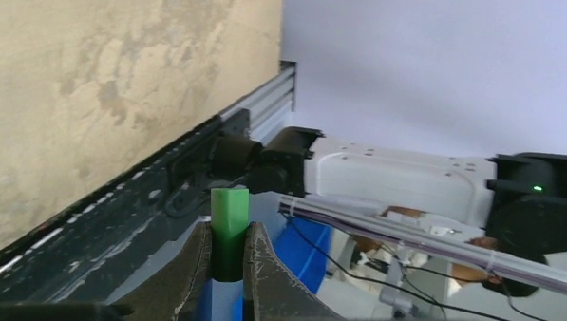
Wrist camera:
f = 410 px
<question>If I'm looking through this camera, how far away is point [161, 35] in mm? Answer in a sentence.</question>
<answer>Its depth is about 418 millimetres.</answer>
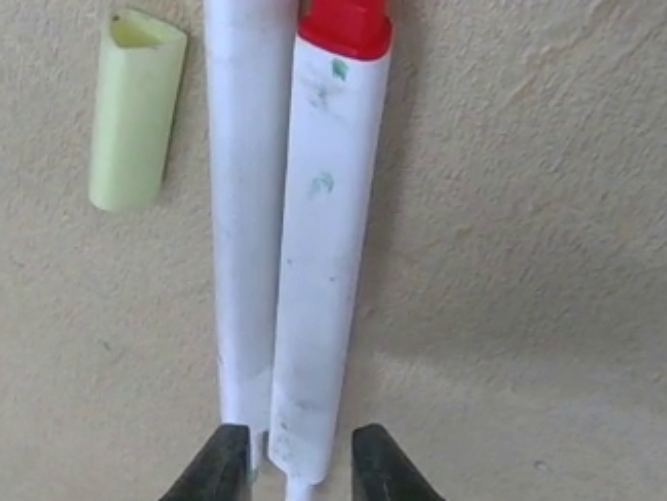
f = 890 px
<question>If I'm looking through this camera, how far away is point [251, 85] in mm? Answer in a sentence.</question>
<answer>Its depth is about 126 millimetres.</answer>
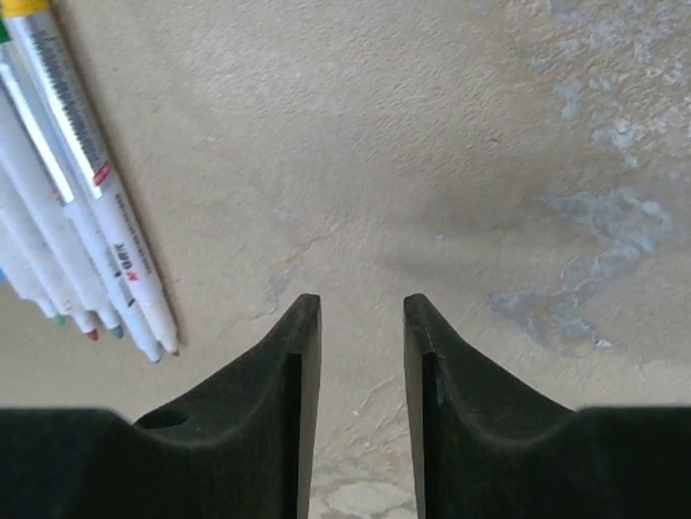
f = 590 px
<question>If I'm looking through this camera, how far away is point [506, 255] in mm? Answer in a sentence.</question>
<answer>Its depth is about 158 millimetres.</answer>
